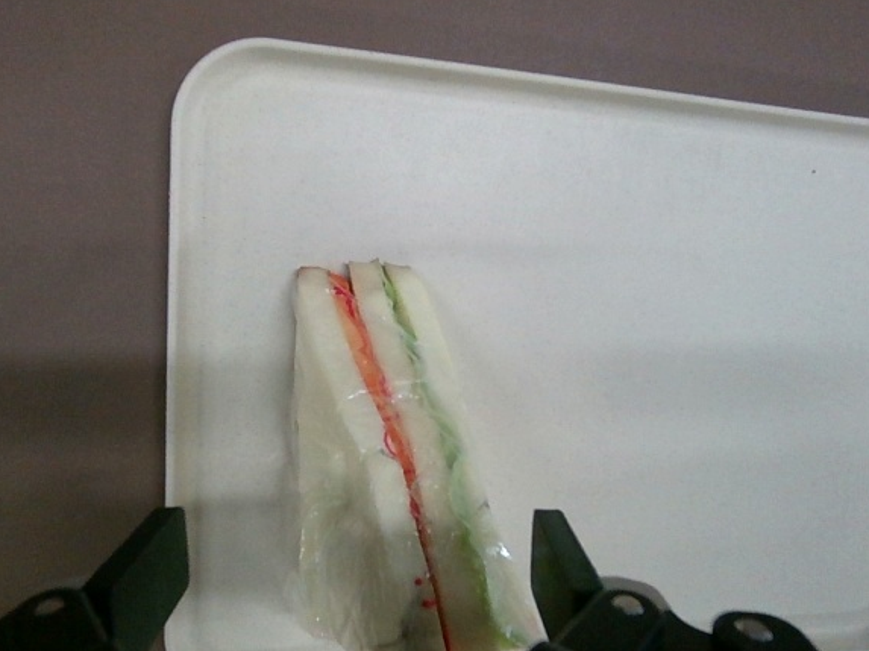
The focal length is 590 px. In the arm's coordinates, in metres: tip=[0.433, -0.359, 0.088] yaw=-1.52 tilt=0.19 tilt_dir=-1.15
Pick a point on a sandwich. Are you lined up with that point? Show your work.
Sandwich: at (387, 459)
Spot straight below the gripper: (356, 494)
Error right in the image ≈ 0.010 m
Error up in the image ≈ 0.009 m
Image right, in the arm's axes = (cos(yaw), sin(yaw)) = (cos(-1.52), sin(-1.52)) = (0.051, -0.999)
Image up, in the arm's axes = (-sin(yaw), cos(yaw)) = (0.999, 0.051)
Move = error right × image right + error up × image up = 0.010 × (0.051, -0.999) + 0.009 × (0.999, 0.051) = (0.010, -0.010) m
Target = tip + move = (0.433, -0.359) + (0.010, -0.010) = (0.443, -0.369) m
Length of the move = √(0.010² + (-0.010)²) = 0.014 m
Lined up (within 0.02 m)? 0.014 < 0.02, so yes
